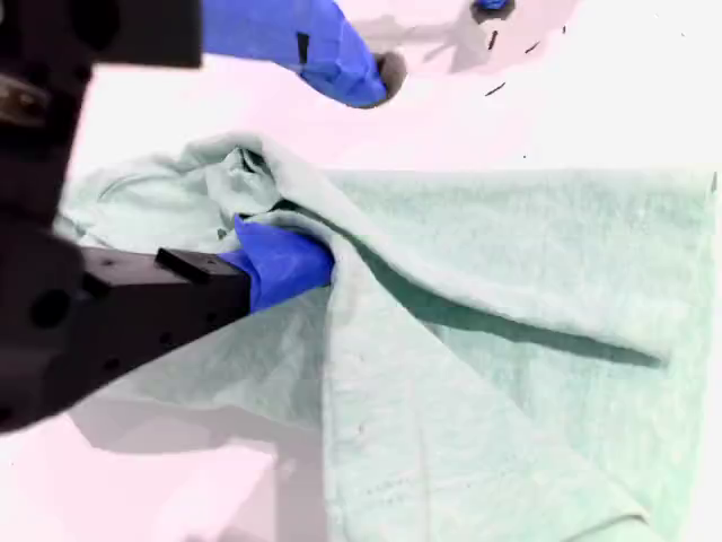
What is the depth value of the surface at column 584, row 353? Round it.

About 14 cm

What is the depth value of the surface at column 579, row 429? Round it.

About 14 cm

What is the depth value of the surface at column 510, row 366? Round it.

About 15 cm

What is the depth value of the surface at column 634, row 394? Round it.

About 14 cm

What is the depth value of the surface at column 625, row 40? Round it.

About 20 cm

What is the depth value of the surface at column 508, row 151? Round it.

About 20 cm

